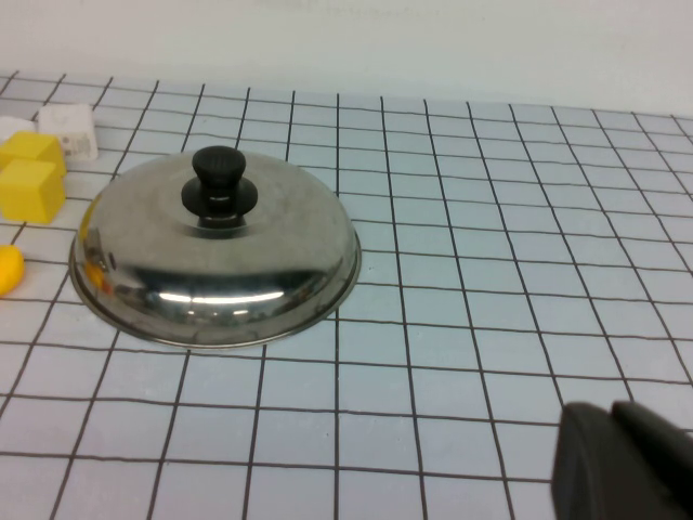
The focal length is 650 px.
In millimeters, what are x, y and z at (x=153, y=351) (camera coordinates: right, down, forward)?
(-126, 51, 433)

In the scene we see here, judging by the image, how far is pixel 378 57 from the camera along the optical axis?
72.3 cm

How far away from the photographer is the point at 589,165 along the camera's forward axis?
690 millimetres

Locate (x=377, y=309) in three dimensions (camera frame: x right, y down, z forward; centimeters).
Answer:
(2.5, 2.6, 49.0)

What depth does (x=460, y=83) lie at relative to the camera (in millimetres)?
750

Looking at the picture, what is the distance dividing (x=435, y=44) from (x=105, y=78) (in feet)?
1.161

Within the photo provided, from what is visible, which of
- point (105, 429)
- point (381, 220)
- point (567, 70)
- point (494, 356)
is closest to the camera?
point (105, 429)

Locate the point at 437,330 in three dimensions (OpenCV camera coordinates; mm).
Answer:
(69, 42, 481)

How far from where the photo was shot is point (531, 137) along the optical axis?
0.720 m

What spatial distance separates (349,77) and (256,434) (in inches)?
18.40

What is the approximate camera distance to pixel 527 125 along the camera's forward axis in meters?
0.741

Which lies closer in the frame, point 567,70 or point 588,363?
point 588,363

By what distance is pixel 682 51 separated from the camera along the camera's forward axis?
73.8 cm

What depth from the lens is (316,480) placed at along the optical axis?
14.90 inches

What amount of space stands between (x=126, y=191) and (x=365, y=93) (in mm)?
352

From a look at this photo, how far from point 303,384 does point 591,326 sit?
0.759 feet

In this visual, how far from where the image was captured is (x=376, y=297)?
1.641 ft

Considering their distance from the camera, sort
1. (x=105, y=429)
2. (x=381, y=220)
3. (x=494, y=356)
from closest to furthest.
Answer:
(x=105, y=429) < (x=494, y=356) < (x=381, y=220)

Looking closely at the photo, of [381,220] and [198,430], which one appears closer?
[198,430]

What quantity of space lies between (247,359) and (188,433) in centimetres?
6.6

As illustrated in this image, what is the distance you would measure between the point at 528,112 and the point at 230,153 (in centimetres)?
43.4

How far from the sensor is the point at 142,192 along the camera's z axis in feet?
1.577

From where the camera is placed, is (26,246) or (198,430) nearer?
(198,430)
